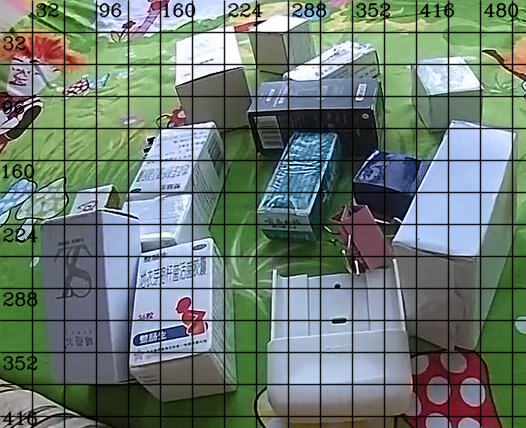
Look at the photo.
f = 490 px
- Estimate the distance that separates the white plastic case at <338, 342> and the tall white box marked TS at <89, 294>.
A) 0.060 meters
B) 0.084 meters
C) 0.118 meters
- C
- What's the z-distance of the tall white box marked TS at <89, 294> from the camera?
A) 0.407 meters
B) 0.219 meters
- B
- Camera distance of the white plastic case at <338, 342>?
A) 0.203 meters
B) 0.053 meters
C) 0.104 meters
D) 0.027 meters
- A
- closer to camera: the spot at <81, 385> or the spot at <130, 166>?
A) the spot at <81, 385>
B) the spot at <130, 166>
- A
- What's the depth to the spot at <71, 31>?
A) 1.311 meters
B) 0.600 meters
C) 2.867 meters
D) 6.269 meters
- B
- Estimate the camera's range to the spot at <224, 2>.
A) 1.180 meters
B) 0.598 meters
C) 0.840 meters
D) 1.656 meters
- B
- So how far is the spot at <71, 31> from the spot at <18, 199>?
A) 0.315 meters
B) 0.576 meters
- A
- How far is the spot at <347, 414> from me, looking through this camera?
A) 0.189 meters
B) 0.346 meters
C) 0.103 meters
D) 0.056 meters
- A
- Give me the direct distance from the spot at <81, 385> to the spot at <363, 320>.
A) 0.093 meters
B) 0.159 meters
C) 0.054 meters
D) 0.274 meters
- B
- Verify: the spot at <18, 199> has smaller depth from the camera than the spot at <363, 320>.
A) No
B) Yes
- A
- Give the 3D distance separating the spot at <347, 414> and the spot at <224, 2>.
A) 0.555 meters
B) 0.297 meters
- A
